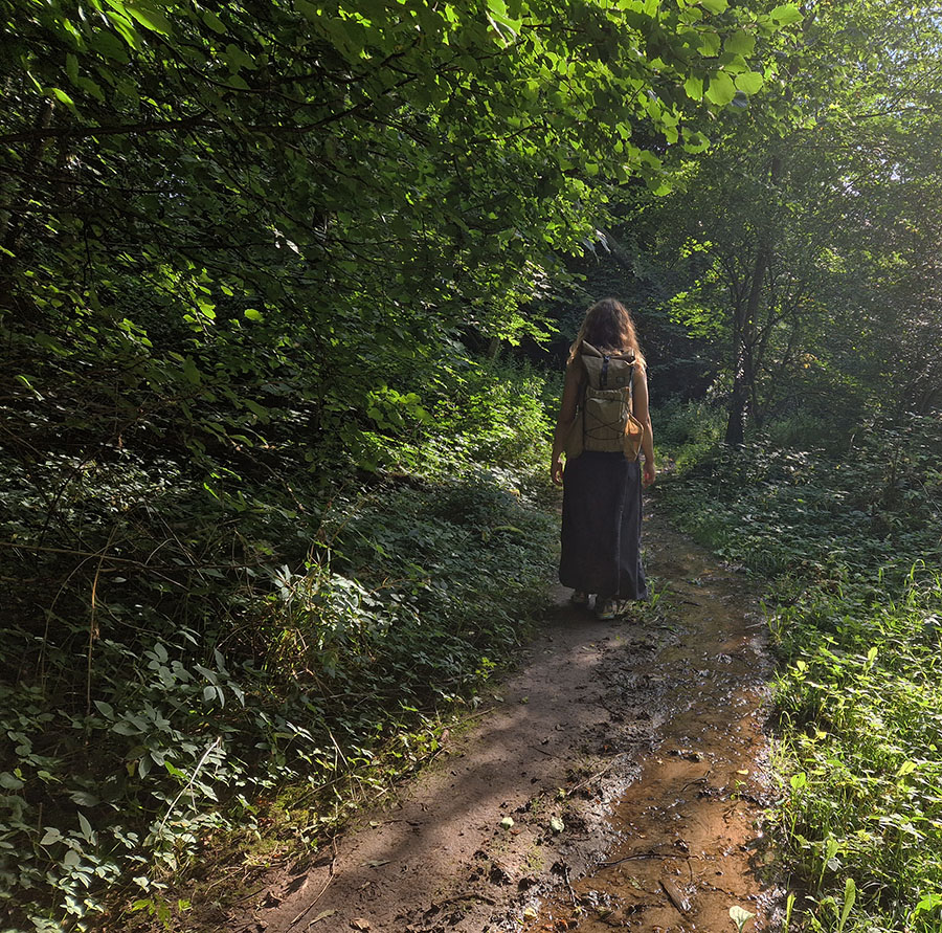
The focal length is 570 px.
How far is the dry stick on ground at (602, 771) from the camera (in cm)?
288.7
